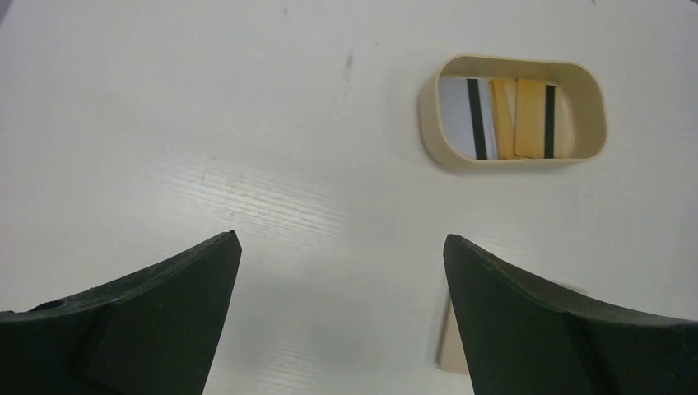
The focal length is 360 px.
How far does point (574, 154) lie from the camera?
0.373 meters

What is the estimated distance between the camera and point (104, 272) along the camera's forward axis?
11.17 inches

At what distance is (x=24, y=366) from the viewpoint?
5.5 centimetres

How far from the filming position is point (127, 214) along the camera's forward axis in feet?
0.961

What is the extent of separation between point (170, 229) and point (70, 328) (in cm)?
25.5

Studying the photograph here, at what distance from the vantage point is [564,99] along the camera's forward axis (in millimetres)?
383

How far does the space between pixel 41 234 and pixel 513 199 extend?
0.425 m

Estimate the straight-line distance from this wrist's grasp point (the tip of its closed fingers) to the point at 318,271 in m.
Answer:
0.169

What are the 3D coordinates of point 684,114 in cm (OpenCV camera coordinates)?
(42.5, -10.7, 43.4)

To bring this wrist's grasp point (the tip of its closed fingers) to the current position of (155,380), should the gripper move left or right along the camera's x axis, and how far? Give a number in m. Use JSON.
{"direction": "left", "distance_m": 0.043}

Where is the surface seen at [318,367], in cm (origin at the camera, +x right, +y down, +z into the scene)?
(-2.5, 14.2, 29.7)

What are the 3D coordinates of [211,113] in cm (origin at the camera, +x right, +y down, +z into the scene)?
(-12.4, -7.8, 31.8)

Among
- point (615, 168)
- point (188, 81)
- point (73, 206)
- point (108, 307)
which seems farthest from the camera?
point (615, 168)

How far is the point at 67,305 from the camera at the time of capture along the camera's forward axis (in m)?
0.073

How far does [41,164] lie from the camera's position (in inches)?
11.26

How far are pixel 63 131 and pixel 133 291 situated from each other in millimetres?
290

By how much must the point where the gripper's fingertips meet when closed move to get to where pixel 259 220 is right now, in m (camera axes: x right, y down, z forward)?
(-0.073, 0.002, 0.160)

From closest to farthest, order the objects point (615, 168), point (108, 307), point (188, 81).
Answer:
point (108, 307) < point (188, 81) < point (615, 168)

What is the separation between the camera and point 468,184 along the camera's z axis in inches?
13.93

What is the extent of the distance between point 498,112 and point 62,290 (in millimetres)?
426

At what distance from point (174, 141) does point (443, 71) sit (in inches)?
10.28

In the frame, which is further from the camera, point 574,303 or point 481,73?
point 481,73

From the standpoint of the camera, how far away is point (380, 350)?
0.310 m

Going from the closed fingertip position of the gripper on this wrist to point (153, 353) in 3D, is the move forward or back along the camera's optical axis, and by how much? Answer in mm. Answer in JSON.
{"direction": "back", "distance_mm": 64}

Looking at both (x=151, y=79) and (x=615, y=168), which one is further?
(x=615, y=168)

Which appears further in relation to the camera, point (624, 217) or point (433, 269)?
point (624, 217)

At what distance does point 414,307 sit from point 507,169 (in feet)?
0.561
